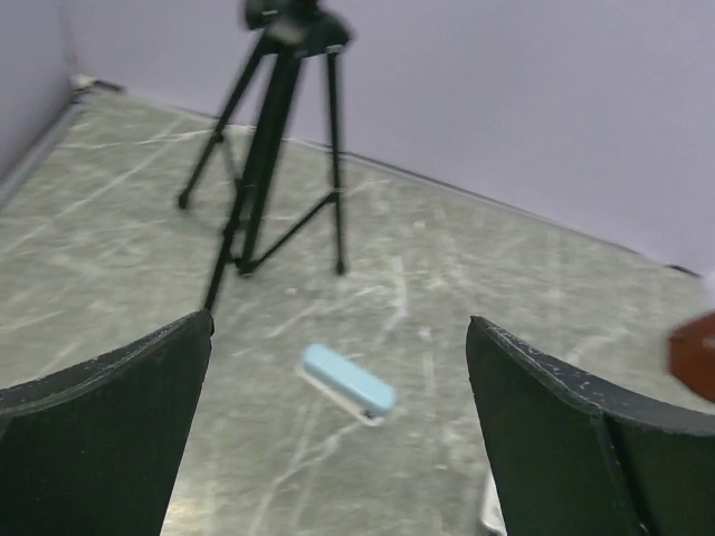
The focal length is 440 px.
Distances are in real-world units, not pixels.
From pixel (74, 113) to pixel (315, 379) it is 509 mm.
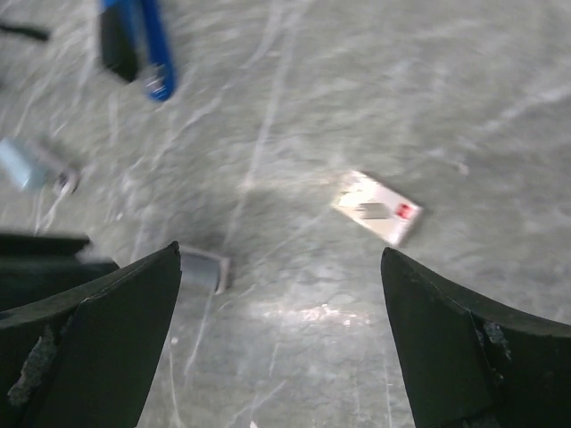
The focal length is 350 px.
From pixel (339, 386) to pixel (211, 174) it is 205 mm.
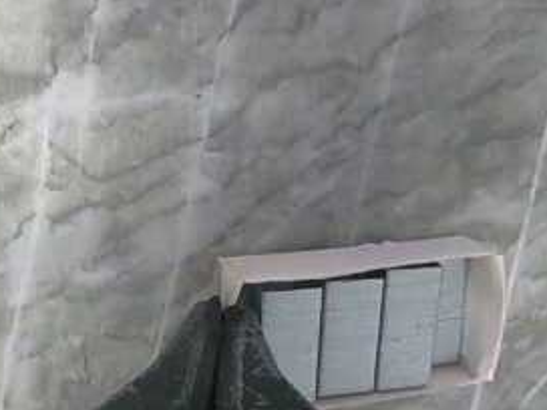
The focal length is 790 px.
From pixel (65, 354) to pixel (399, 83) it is 86 mm.
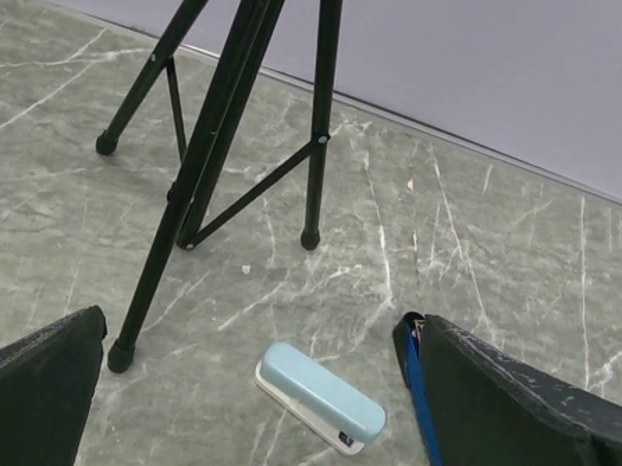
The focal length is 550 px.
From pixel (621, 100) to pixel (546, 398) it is 725 mm.
